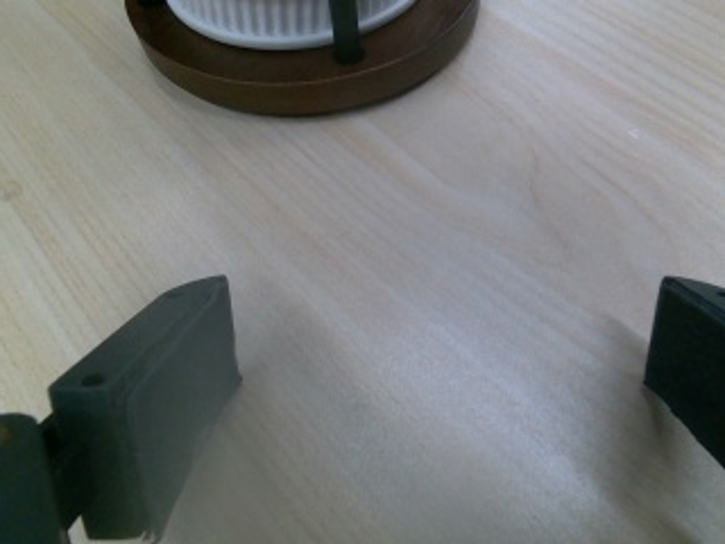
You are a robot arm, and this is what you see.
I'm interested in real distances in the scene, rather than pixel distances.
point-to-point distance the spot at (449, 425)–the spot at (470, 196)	6 cm
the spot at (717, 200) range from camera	11 cm
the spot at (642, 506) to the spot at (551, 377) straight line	3 cm
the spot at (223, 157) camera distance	13 cm
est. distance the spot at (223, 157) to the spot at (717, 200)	12 cm
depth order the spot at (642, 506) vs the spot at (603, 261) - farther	The spot at (603, 261)
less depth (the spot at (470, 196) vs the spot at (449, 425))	The spot at (449, 425)
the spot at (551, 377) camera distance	10 cm
